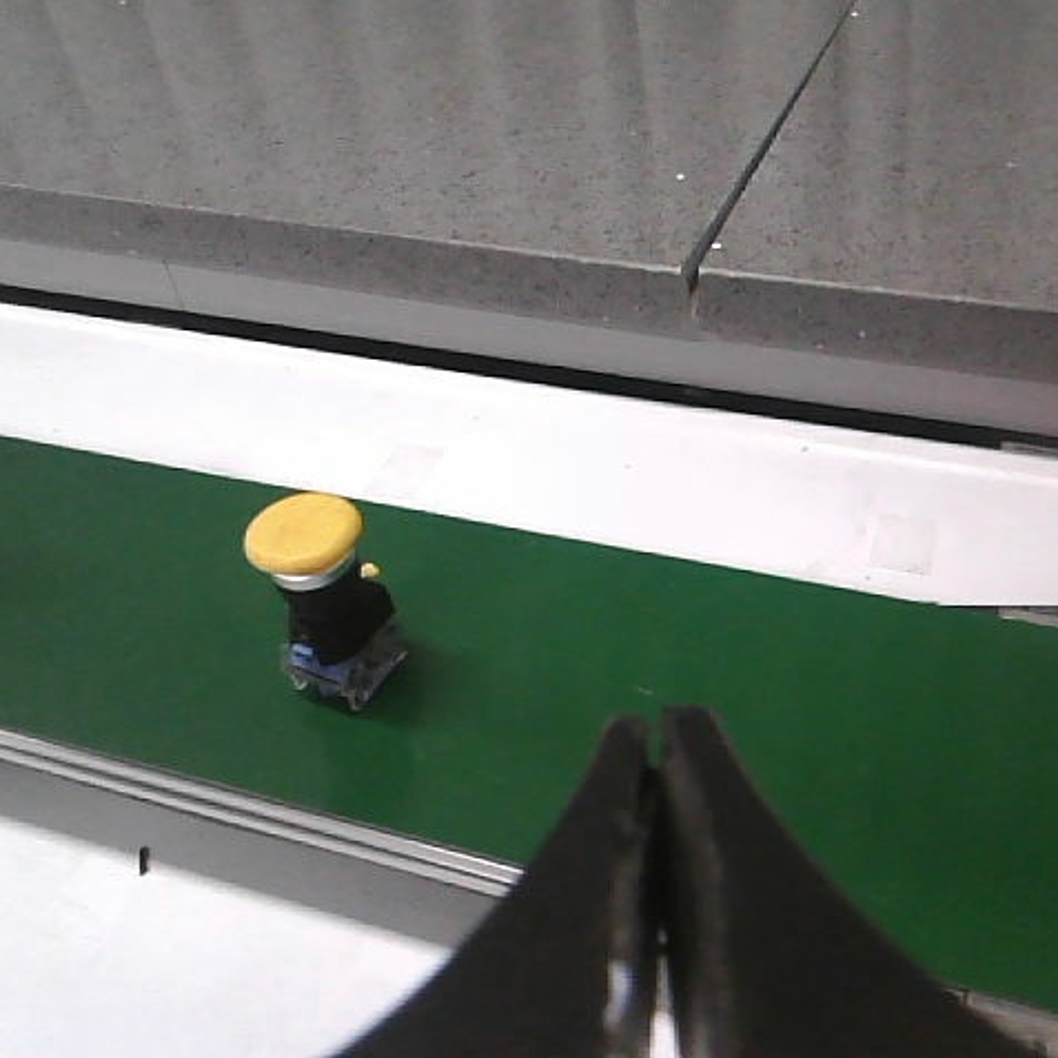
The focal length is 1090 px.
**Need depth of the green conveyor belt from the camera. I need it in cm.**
35.8 centimetres

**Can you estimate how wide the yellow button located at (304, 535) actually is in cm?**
3.7 centimetres

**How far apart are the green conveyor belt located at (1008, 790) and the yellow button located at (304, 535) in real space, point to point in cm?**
24.7 centimetres

